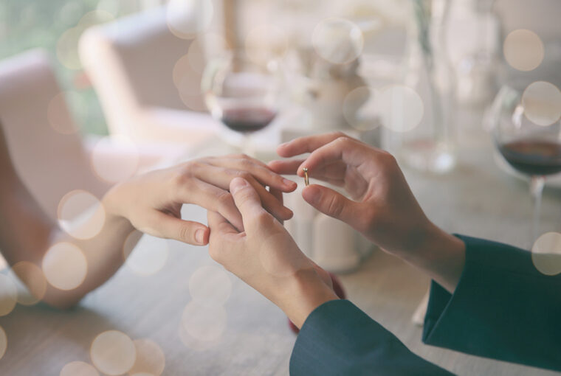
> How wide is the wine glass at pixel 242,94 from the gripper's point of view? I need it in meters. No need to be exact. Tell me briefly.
Side to side, the width of the wine glass at pixel 242,94 is about 0.1 m.
